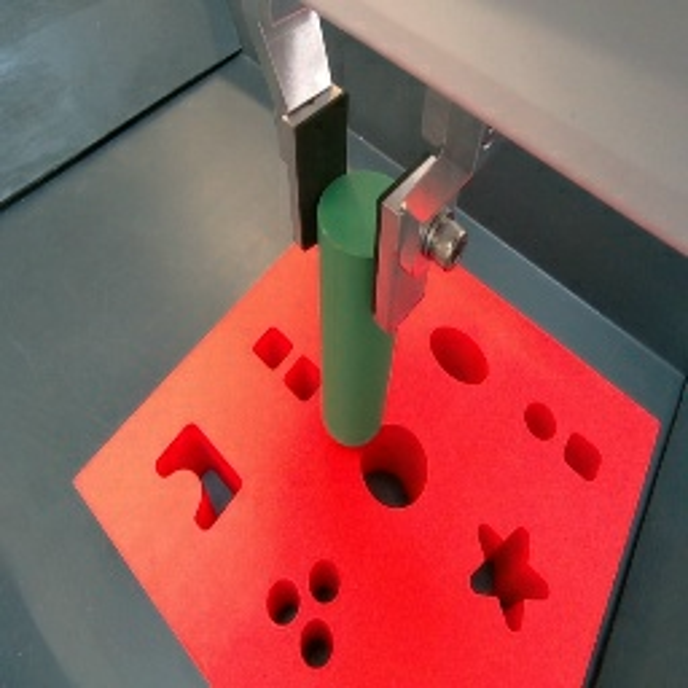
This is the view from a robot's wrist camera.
Query: Which of point (116,194) and the peg at pixel (350,313) is the camera farther from?
Result: point (116,194)
Query: Assess if point (495,348) is at a larger distance from the camera than point (576,197).
Result: no
Query: Point (509,157) — depth? Answer in inches. Leave out the unit.
Result: 13.2
Query: Tell me if point (404,407) is nearer to the camera than 17in.
Result: yes
Query: So how much further back is point (283,264) than point (84,477), then? Answer in inches. Leave out the unit.
Result: 2.6
Query: distance the peg at pixel (350,313) and point (576,197)
Answer in inches. Leave out the unit.
Result: 9.9
